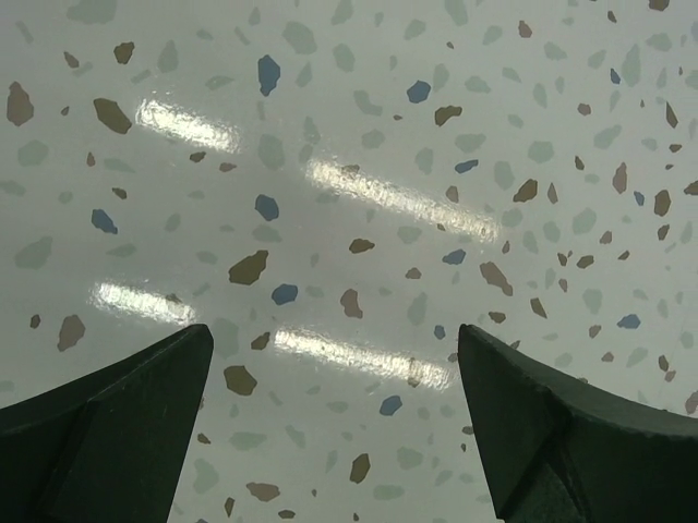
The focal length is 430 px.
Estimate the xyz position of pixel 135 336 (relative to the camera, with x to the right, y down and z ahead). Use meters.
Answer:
(-0.122, 0.040, 0.234)

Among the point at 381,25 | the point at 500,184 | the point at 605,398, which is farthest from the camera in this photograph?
the point at 500,184

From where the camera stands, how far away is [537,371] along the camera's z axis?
3.97 inches

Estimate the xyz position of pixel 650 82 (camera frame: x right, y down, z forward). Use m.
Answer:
(0.202, -0.125, 0.288)

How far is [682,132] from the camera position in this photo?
29.8cm

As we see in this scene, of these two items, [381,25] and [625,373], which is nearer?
[381,25]

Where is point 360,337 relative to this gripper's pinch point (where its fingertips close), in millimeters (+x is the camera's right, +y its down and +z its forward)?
(11, 20, 115)

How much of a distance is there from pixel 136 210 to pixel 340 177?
114 millimetres

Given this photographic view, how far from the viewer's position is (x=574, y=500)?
2.88 inches

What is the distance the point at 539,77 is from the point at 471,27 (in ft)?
0.179

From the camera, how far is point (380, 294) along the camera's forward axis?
0.862 ft

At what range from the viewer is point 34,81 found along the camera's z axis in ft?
0.694

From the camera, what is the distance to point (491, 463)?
11.5cm

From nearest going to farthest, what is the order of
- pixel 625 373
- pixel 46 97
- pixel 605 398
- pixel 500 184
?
pixel 605 398 < pixel 46 97 < pixel 500 184 < pixel 625 373

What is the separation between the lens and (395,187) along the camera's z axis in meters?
0.257

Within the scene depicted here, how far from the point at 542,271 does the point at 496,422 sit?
7.89 inches

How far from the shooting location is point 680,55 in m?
0.291

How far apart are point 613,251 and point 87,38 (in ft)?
1.131

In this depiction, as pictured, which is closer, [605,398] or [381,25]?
[605,398]

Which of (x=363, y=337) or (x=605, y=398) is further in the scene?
(x=363, y=337)

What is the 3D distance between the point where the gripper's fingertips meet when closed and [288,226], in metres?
0.113

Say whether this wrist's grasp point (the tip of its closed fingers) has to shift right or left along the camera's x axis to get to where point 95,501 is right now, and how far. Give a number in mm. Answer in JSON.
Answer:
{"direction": "left", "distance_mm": 43}

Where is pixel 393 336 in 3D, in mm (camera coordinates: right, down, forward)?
(23, 45, 267)

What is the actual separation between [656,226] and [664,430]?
11.79 inches

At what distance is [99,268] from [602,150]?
1.053ft

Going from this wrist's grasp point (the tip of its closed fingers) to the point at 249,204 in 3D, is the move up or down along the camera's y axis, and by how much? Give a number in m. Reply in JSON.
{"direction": "up", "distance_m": 0.059}

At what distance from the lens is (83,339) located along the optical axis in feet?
0.751
